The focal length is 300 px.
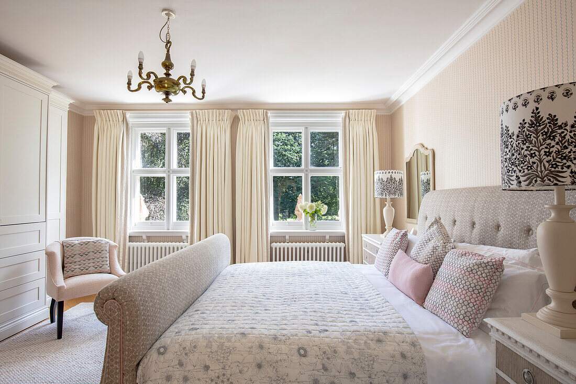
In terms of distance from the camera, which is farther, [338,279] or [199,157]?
[199,157]

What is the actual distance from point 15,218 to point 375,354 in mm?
3214

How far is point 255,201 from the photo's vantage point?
414 centimetres

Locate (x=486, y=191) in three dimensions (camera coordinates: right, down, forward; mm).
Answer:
(1325, -4, 2006)

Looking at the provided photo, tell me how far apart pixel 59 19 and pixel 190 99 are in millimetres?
1850

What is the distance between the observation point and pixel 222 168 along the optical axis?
4203 millimetres

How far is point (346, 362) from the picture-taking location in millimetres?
1203

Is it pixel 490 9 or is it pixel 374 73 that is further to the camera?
pixel 374 73

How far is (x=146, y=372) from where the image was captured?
3.99 feet

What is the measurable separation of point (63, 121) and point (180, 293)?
3.15m

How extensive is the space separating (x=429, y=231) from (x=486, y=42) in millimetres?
1493

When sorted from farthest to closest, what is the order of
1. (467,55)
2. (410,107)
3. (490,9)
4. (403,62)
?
(410,107) → (403,62) → (467,55) → (490,9)

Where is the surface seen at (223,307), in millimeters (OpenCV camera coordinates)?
(-340, 611, 1591)

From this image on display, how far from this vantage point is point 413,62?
298 centimetres

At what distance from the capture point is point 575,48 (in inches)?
60.4

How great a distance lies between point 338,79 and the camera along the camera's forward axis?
11.2ft

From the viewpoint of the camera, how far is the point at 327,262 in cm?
265

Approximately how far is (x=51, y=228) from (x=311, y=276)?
10.1 ft

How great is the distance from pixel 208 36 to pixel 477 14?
2.05 meters

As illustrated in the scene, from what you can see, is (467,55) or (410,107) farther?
(410,107)

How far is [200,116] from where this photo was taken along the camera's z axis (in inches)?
166

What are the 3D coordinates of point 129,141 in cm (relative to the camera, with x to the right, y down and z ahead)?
(-231, -73, 438)

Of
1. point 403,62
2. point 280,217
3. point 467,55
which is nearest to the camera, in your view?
point 467,55
